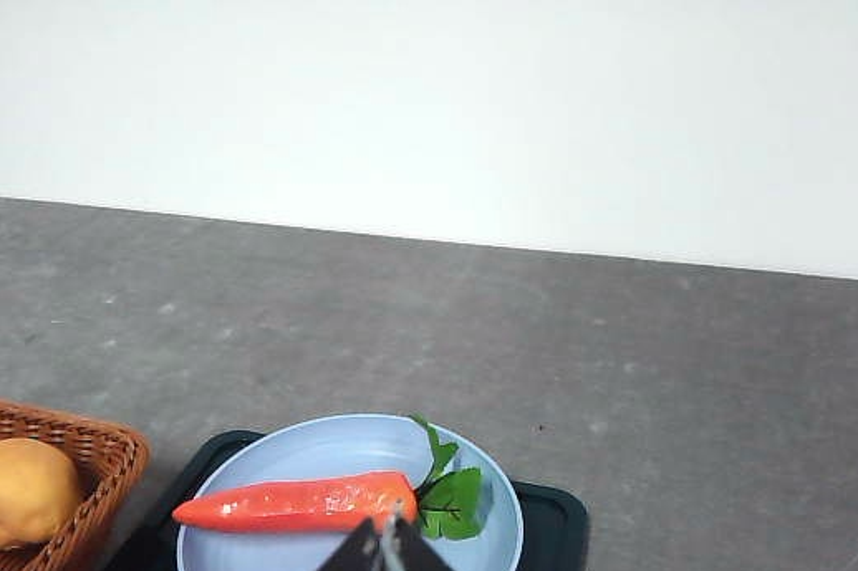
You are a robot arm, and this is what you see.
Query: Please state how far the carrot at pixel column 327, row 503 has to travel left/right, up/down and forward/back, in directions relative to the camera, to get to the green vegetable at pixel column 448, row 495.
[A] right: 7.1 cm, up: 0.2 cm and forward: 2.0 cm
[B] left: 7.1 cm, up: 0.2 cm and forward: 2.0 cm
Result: A
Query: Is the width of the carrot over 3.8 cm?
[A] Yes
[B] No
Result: B
